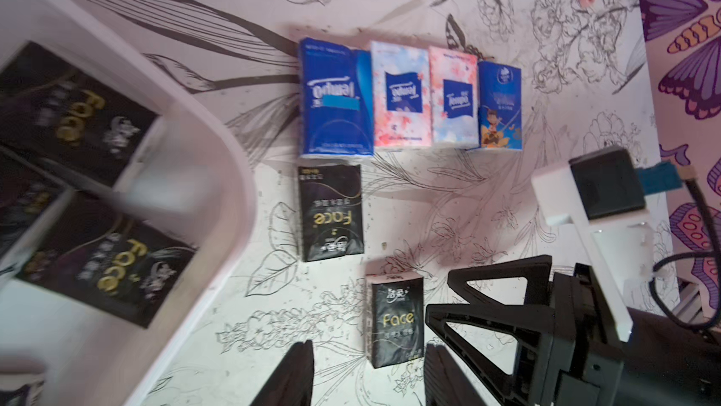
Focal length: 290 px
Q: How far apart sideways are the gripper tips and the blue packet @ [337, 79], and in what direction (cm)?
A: Left by 2.2 centimeters.
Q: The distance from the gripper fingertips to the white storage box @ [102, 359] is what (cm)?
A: About 17.4 centimeters.
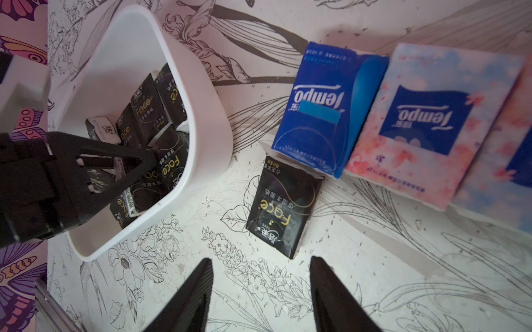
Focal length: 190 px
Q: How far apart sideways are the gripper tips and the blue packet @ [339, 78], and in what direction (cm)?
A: Right by 4.7 centimeters.
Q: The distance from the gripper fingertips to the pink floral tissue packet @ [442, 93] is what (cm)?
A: About 12.4 centimeters.
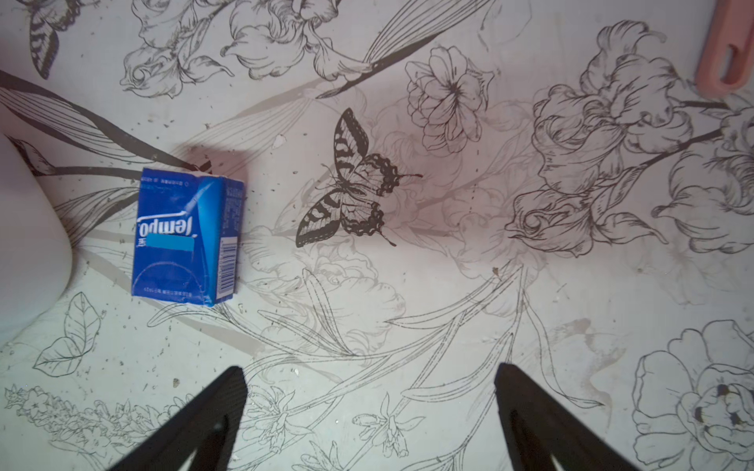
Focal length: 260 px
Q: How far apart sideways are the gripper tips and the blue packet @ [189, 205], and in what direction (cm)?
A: Left by 10.8 centimeters.
